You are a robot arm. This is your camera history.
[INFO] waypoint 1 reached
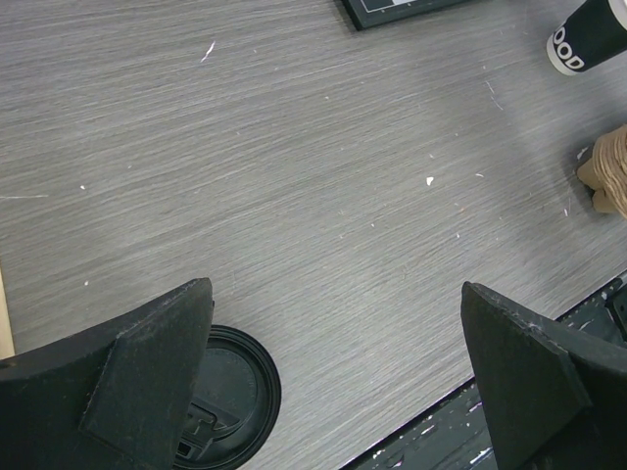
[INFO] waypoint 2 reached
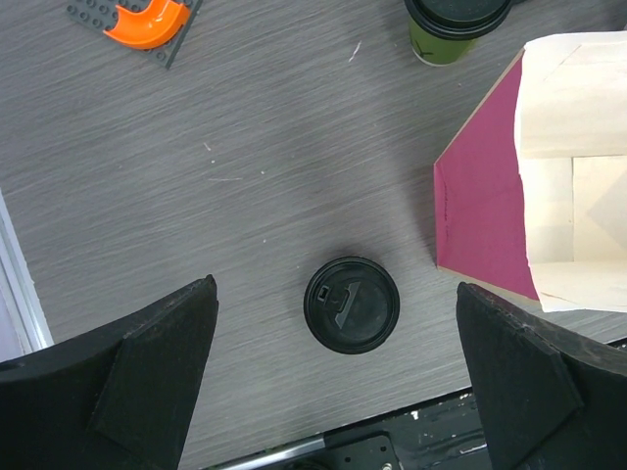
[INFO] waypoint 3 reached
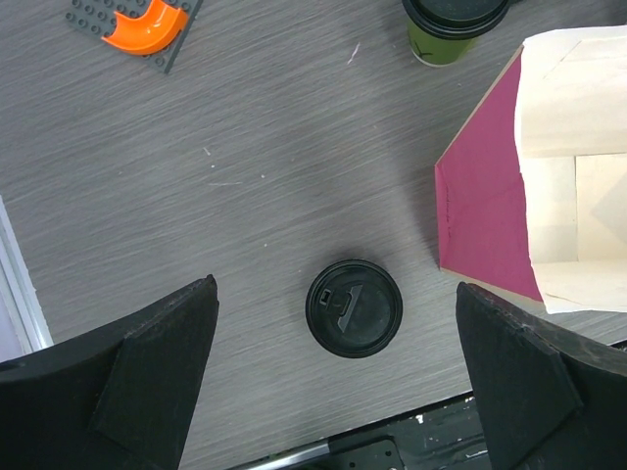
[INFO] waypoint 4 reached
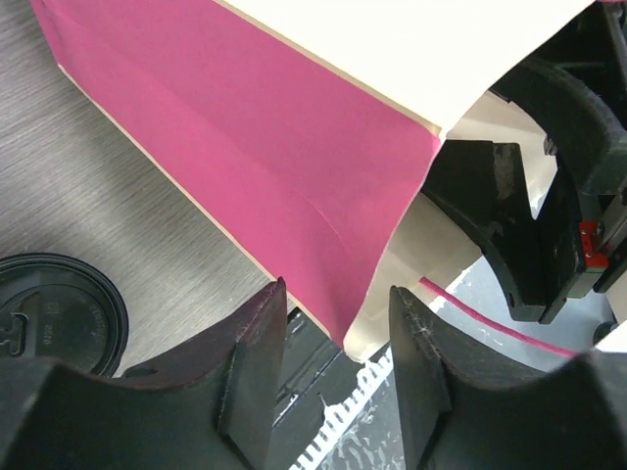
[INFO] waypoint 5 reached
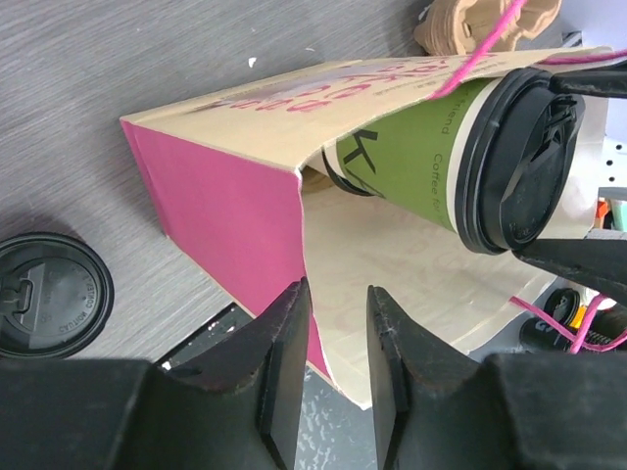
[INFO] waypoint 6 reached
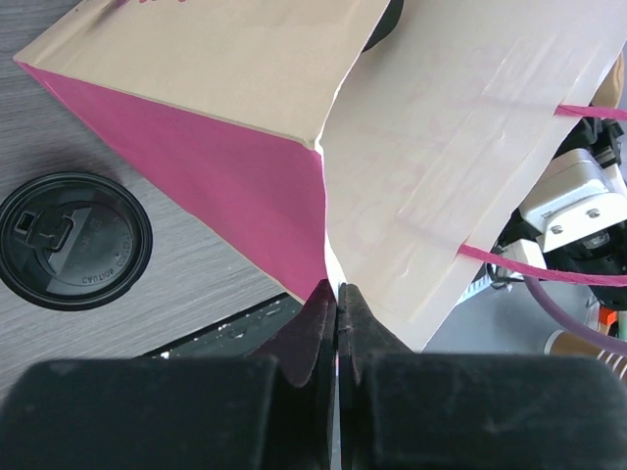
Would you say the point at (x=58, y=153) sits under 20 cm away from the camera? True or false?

false

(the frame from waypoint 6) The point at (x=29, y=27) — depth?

28.7 cm

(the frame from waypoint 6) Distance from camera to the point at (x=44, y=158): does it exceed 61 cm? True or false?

false

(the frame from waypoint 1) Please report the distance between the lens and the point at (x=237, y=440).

27.6 cm

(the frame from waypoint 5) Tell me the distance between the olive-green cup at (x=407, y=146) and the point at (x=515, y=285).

12.2 cm

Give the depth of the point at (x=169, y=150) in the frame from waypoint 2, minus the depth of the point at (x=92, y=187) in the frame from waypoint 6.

17.5 cm

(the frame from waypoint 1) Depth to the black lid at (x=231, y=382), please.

28.8 cm

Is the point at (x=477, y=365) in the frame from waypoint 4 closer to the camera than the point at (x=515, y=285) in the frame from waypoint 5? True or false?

true

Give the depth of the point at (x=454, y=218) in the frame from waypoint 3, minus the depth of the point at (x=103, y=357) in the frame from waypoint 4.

8.0 cm

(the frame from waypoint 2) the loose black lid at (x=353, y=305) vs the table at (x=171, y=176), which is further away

the table

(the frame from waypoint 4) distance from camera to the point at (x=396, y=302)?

11.9 cm

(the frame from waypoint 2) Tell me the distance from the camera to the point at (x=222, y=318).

47.0 cm

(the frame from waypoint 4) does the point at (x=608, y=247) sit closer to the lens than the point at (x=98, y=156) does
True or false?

true

